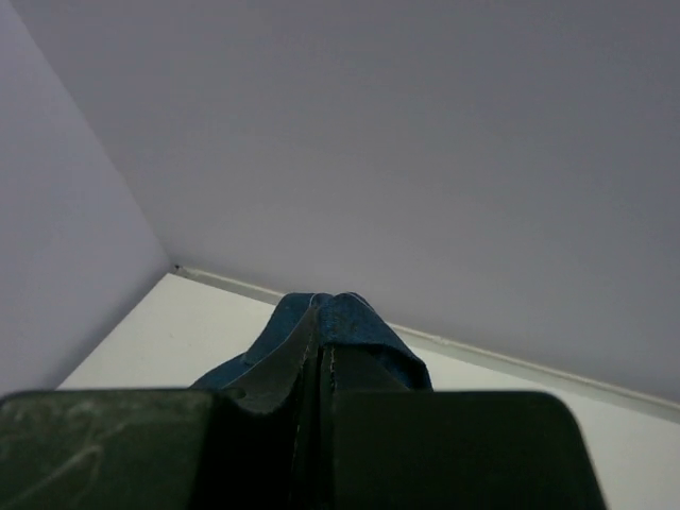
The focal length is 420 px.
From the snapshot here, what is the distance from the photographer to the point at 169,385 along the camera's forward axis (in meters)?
0.733

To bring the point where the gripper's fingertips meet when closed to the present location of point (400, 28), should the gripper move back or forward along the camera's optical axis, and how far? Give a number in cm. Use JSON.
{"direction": "forward", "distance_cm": 26.4}

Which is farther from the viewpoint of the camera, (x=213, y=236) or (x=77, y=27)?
(x=213, y=236)

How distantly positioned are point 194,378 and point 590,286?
0.641 metres

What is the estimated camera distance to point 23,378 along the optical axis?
71.7cm

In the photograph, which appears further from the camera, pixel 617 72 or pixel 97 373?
pixel 97 373

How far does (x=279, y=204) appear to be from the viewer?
670mm

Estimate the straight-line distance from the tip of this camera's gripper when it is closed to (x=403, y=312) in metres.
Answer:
0.596

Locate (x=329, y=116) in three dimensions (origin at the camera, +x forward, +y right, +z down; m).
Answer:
(0.519, -0.015, -0.175)

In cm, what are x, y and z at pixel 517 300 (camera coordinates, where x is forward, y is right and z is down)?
(60.0, 25.2, 6.0)

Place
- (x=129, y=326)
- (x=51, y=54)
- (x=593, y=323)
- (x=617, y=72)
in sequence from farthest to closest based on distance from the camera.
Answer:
(x=129, y=326), (x=51, y=54), (x=593, y=323), (x=617, y=72)

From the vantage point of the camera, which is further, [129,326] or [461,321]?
[129,326]

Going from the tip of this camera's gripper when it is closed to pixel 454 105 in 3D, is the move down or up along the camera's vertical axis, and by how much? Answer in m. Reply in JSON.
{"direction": "up", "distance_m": 0.182}

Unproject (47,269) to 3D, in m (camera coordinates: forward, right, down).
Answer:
(0.719, -0.511, 0.019)

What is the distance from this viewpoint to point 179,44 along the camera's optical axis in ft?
1.760

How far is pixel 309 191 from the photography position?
62.4cm

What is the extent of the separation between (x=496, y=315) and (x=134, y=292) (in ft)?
2.375

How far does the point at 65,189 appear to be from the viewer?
28.46 inches

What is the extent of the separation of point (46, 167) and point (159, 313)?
1.115 feet

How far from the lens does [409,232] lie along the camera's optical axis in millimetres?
598

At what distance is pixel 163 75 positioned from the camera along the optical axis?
58.7cm

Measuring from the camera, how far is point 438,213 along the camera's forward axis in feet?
1.814

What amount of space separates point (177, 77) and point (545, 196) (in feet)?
1.649

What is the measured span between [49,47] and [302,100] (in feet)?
1.450

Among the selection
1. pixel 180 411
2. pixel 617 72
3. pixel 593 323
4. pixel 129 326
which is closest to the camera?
pixel 180 411

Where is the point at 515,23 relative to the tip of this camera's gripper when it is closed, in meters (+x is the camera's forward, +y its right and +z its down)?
(0.221, 0.160, -0.228)

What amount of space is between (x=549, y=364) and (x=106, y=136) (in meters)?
0.845
